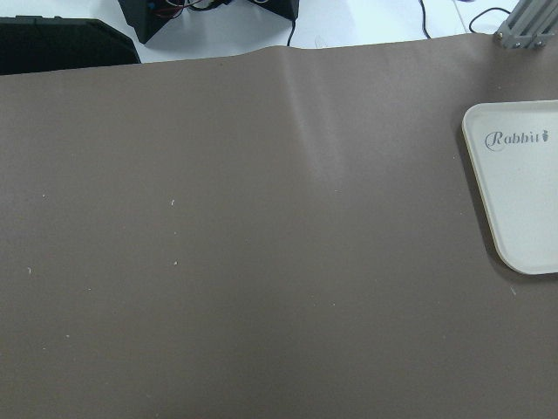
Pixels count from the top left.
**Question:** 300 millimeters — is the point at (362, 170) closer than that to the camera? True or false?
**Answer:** False

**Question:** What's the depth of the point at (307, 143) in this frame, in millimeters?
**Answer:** 501 millimeters

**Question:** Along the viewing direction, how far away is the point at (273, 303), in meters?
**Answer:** 0.431 meters

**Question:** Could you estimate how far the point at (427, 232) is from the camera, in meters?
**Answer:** 0.467 meters

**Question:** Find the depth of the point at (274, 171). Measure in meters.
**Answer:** 0.486 meters

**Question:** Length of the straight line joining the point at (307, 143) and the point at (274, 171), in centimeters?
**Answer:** 5.7 centimeters

